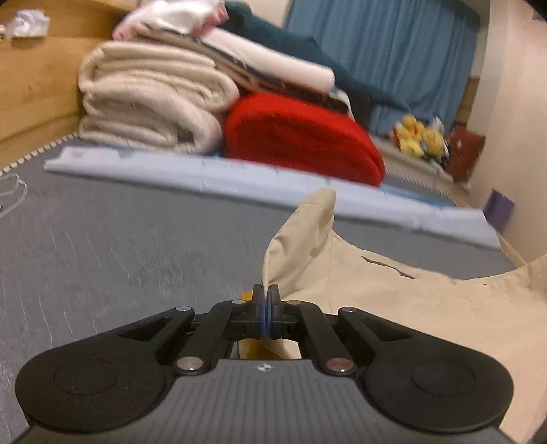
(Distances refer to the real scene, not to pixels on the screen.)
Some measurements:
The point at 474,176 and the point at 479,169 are 7 cm apart.
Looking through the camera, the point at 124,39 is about 60 cm away.
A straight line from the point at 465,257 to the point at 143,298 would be 93 cm long.
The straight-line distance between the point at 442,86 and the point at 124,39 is 231 cm.
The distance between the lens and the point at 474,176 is 128 cm.
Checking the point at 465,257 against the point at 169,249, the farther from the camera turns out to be the point at 465,257.
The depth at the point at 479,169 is 123 cm.
